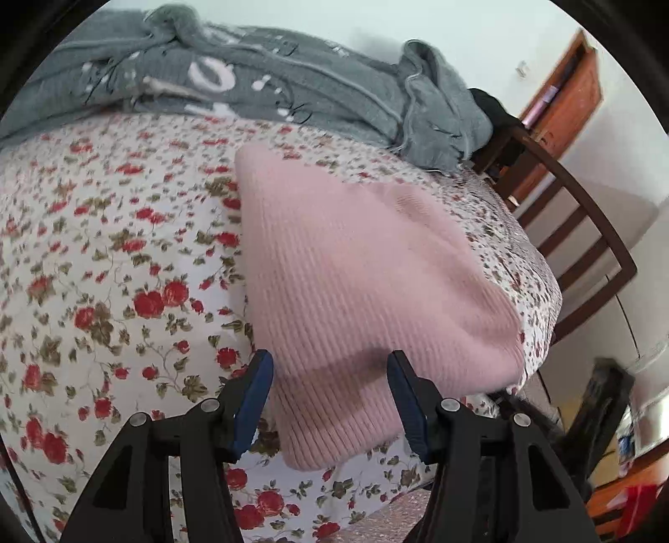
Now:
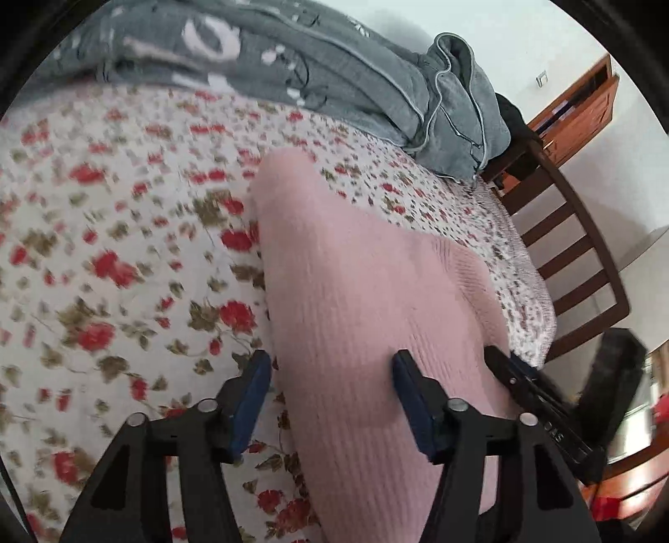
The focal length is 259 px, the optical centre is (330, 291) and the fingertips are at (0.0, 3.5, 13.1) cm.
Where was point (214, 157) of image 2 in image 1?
[220, 159]
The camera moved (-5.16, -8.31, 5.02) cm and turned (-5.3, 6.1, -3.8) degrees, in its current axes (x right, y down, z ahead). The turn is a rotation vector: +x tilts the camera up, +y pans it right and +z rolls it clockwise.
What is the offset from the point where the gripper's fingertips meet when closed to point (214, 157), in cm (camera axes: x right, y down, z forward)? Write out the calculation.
Same point in image 1: (220, 159)
Lens distortion: too large to triangulate
Depth by eye ≈ 20.3 cm
Right of the camera ≈ -11.0 cm
Down from the camera ≈ -12.7 cm
Offset = (right, down, depth) - fingertips = (-11.0, -12.7, 20.3) - (0.0, 3.5, 13.1) = (-11.0, -16.2, 7.2) cm
Between the fingers? no
